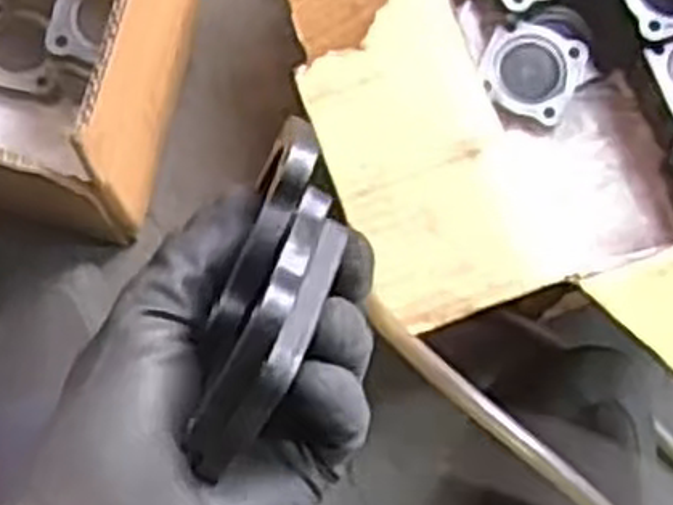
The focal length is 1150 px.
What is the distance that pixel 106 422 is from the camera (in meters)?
0.343

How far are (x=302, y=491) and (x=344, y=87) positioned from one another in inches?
13.21

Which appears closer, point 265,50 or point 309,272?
point 309,272

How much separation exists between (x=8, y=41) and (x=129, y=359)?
0.512 m

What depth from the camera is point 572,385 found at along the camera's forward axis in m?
0.735

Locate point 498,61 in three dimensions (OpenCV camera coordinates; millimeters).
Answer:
(115, -135, 808)

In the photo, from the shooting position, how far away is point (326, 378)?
1.131 ft

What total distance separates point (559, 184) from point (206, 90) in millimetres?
262

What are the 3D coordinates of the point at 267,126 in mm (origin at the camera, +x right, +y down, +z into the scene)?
(-49, -89, 811)

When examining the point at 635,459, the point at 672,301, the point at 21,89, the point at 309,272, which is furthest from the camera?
the point at 21,89

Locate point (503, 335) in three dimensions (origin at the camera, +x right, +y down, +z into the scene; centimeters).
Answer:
(11.4, 5.6, 78.3)

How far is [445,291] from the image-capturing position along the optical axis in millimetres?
644

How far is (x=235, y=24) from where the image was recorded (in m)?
0.838

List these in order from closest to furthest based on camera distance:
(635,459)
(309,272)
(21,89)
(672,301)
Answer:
(309,272), (672,301), (635,459), (21,89)

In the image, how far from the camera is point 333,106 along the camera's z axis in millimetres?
660

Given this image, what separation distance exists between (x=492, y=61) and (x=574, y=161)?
0.092 metres

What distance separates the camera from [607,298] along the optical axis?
2.031 ft

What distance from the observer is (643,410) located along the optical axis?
73.4cm

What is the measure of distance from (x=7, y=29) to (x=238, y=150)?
0.182 meters

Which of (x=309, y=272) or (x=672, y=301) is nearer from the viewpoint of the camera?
(x=309, y=272)

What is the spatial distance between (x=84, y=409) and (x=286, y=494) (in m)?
0.071

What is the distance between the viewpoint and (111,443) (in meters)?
0.342
